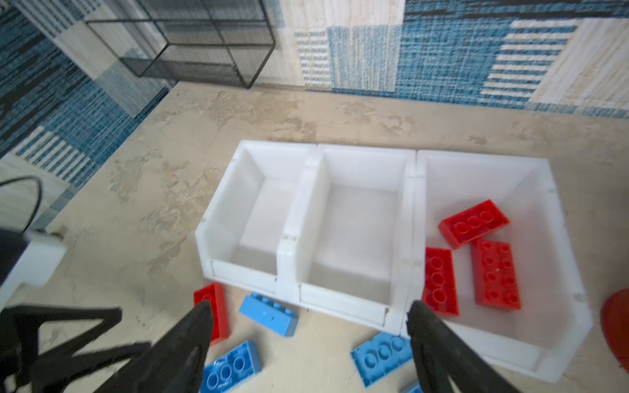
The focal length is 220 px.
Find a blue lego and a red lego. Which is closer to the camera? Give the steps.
Blue lego: at (258, 307), depth ≈ 25.6 cm
Red lego: at (496, 292), depth ≈ 21.9 cm
Depths: 21.9 < 25.6
Answer: red lego
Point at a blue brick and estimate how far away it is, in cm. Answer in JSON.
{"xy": [385, 352], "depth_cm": 22.9}
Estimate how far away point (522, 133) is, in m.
0.325
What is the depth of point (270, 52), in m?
0.426
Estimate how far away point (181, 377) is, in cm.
7.8
